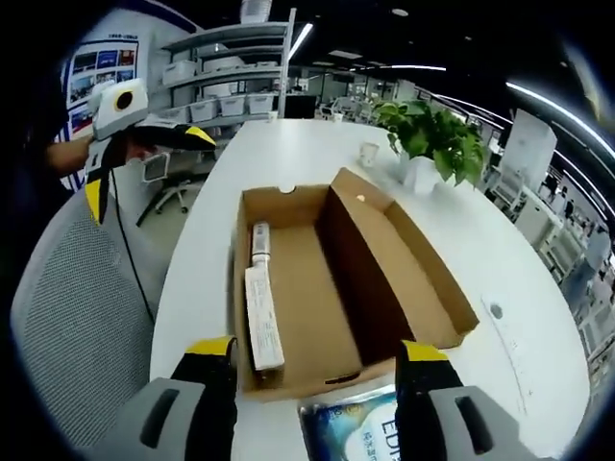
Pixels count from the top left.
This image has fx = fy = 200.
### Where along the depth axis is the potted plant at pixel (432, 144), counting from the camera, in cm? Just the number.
43

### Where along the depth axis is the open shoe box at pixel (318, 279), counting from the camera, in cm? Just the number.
30

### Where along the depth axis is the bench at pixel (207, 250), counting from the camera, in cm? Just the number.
32

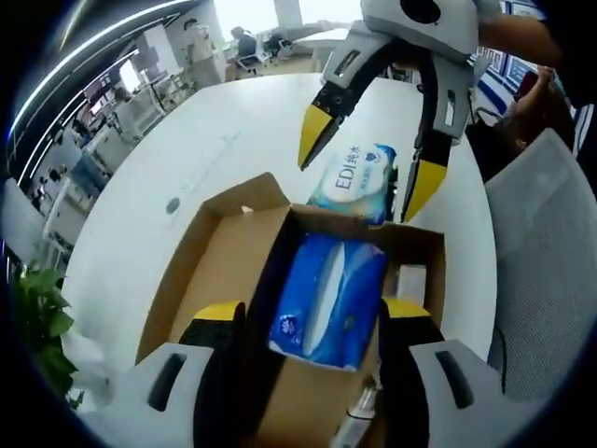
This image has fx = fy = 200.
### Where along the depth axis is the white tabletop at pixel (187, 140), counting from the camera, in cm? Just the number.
48

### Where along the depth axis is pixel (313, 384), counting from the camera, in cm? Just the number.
16

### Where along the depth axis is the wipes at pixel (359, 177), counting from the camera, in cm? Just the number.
23

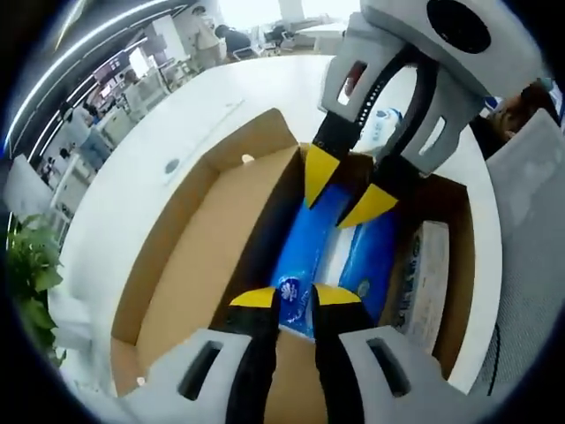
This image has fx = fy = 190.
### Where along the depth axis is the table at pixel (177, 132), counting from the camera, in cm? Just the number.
40

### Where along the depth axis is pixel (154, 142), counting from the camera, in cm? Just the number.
41

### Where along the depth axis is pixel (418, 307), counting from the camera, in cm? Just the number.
9

